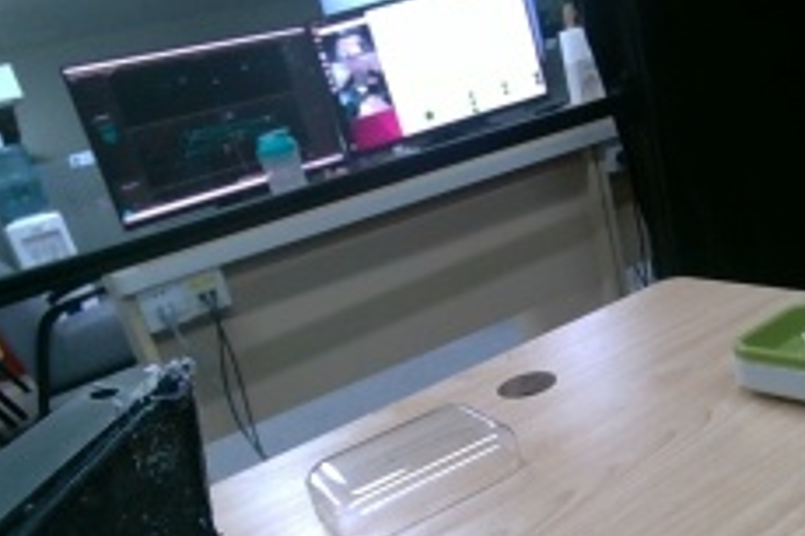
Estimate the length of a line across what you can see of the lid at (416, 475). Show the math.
Physical size ≈ 14.2 cm
Edges: (326, 524), (505, 428)
Apparent size = √((505 − 326)² + (524 − 428)²) = 203 px
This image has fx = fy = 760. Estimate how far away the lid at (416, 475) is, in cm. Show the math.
Distance from the camera = focal length × physical size / apparent size = 760 × 14.2 / 203 = 53.2 cm
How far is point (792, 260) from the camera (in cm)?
107.9
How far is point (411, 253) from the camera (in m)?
1.36
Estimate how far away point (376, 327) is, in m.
1.37
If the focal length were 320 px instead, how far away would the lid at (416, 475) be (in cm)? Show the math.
Distance from the camera = focal length × physical size / apparent size = 320 × 14.2 / 203 = 22.4 cm
